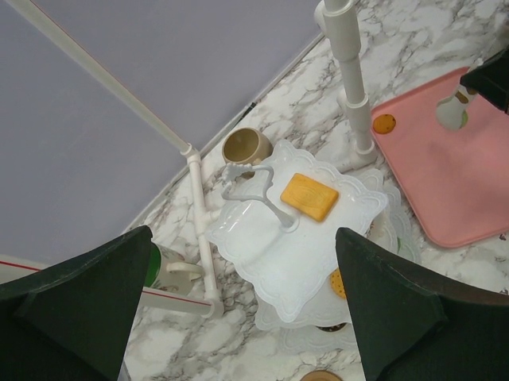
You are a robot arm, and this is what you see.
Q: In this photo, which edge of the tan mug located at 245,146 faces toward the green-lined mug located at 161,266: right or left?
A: Left.
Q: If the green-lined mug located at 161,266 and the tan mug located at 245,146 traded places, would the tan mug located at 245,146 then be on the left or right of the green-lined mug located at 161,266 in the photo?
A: Left.
